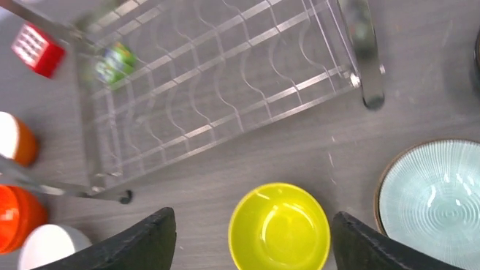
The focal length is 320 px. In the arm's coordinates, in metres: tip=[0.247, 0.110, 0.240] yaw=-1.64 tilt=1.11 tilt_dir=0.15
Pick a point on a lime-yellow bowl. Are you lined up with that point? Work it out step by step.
Lime-yellow bowl: pixel (279, 227)
Spot straight below the gripper: (336, 230)
Offset right in the image ≈ -0.064 m
Offset up in the image ≈ 0.005 m
Image right, in the arm's axes = (cos(yaw), sin(yaw)) = (cos(-1.64), sin(-1.64)) = (-0.069, -0.998)
Image up, in the arm's axes = (-sin(yaw), cos(yaw)) = (0.998, -0.069)
Move = offset right * image right + offset up * image up = -0.064 * (-0.069, -0.998) + 0.005 * (0.998, -0.069) = (0.009, 0.064) m
New position = tip + move = (0.247, 0.110) + (0.009, 0.064) = (0.256, 0.174) m
Distance to move = sqrt(0.009^2 + 0.064^2) = 0.065 m
Lined up (within 0.02 m)? 0.065 >= 0.02, so no
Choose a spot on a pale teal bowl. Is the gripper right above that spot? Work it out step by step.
Pale teal bowl: pixel (457, 210)
Spot straight below the gripper: (336, 230)
Offset right in the image ≈ 0.117 m
Offset up in the image ≈ 0.015 m
Image right, in the arm's axes = (cos(yaw), sin(yaw)) = (cos(-1.64), sin(-1.64)) = (-0.069, -0.998)
Image up, in the arm's axes = (-sin(yaw), cos(yaw)) = (0.998, -0.069)
Move = offset right * image right + offset up * image up = 0.117 * (-0.069, -0.998) + 0.015 * (0.998, -0.069) = (0.007, -0.118) m
New position = tip + move = (0.247, 0.110) + (0.007, -0.118) = (0.254, -0.008) m
Distance to move = sqrt(0.007^2 + (-0.118)^2) = 0.118 m
Lined up (within 0.02 m)? 0.118 >= 0.02, so no
